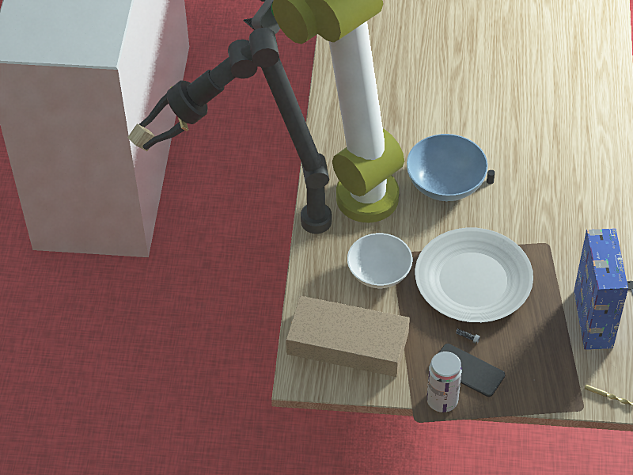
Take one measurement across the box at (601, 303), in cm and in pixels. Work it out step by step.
Actual size: about 25.7 cm
Edges: (598, 229), (603, 348)
Size in pixels = sqrt((603 - 598)^2 + (348 - 229)^2) = 119 px
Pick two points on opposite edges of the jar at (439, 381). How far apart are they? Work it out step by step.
Actual size: about 6.4 cm
Edges: (428, 380), (460, 383)
Size in pixels = sqrt((460 - 428)^2 + (383 - 380)^2) = 32 px
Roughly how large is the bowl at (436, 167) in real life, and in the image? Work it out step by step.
Actual size: about 17.8 cm
Edges: (407, 167), (487, 167)
Size in pixels = 487 - 407 = 80 px
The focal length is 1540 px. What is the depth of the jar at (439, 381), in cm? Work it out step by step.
Depth = focal length * actual size / size in pixels = 1540 * 6.4 / 32 = 308.0 cm
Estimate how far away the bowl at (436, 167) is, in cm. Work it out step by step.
Depth = focal length * actual size / size in pixels = 1540 * 17.8 / 80 = 342.6 cm
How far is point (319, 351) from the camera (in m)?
3.149
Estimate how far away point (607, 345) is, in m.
3.180
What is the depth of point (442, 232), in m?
3.384
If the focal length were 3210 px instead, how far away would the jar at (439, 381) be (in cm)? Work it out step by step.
Depth = focal length * actual size / size in pixels = 3210 * 6.4 / 32 = 642.0 cm
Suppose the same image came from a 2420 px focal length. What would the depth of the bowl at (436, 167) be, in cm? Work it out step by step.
Depth = focal length * actual size / size in pixels = 2420 * 17.8 / 80 = 538.5 cm
